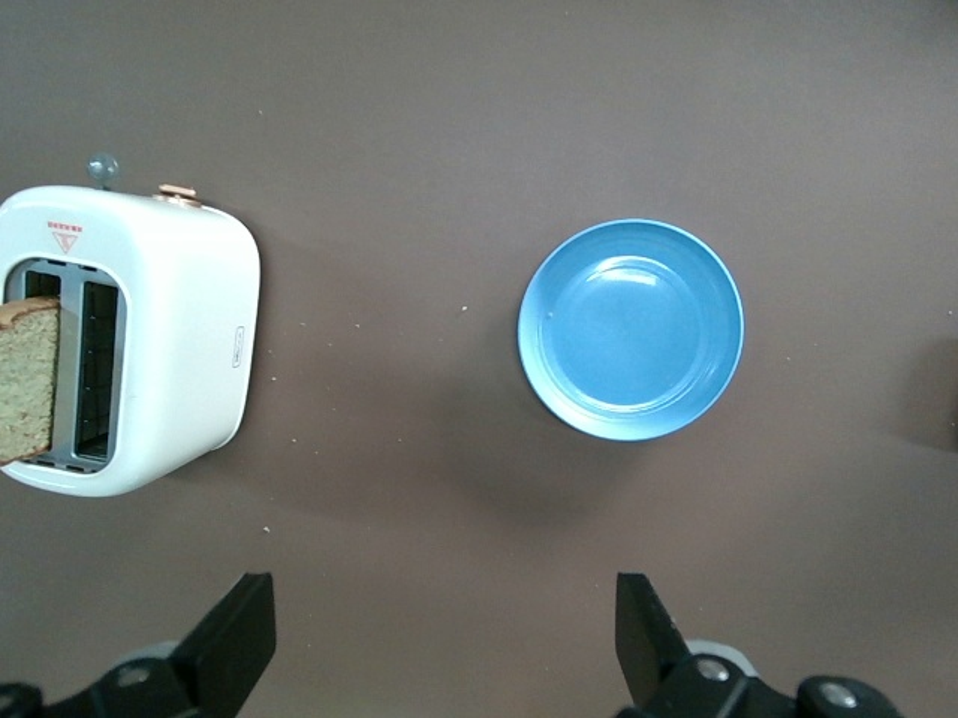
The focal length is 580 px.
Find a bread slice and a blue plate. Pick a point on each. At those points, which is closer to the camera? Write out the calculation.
Bread slice: pixel (27, 320), depth ≈ 37.8 cm
Blue plate: pixel (630, 314), depth ≈ 53.1 cm
Comparison: 37.8 < 53.1
Closer to the camera: bread slice
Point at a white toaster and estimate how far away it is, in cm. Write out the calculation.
Position in the image: (154, 275)
Edge pixels: (129, 195), (132, 488)
Apparent size = √((132 − 129)² + (488 − 195)²) = 293 px
Actual size ≈ 21.1 cm
Depth = focal length × actual size ÷ apparent size = 580 × 21.1 ÷ 293 = 41.8 cm
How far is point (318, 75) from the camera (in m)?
0.519
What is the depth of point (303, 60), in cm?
51.8
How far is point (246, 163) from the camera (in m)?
0.535
